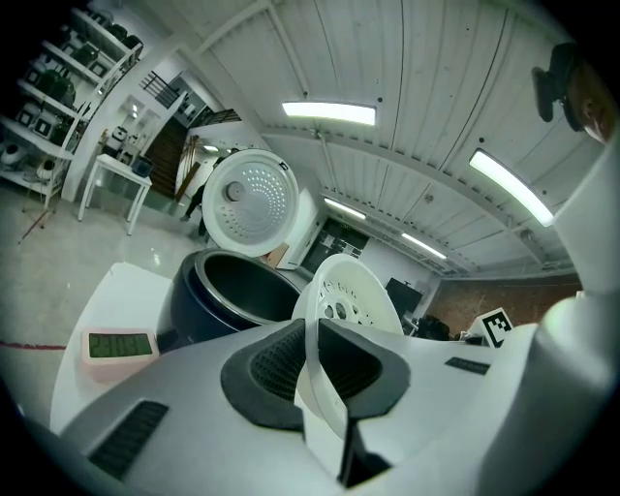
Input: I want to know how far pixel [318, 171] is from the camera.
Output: Around 3.36 m
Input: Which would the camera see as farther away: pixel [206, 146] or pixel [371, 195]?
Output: Pixel [206, 146]
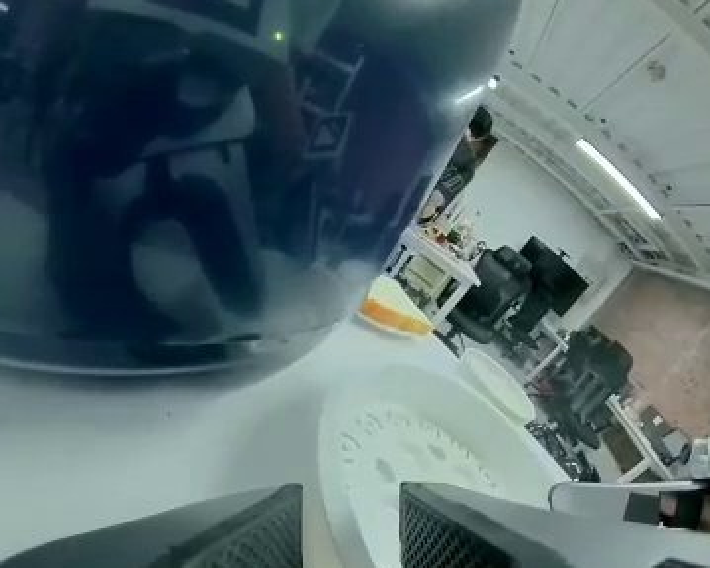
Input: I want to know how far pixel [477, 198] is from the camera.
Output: Around 4.46 m
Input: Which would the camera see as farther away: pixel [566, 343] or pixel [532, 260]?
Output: Pixel [532, 260]
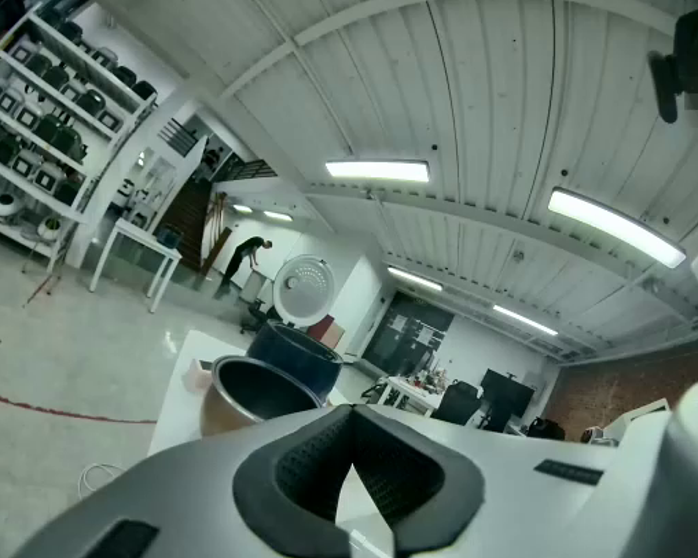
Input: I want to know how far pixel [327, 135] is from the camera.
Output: Around 2.31 m
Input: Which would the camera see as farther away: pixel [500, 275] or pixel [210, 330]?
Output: Pixel [500, 275]
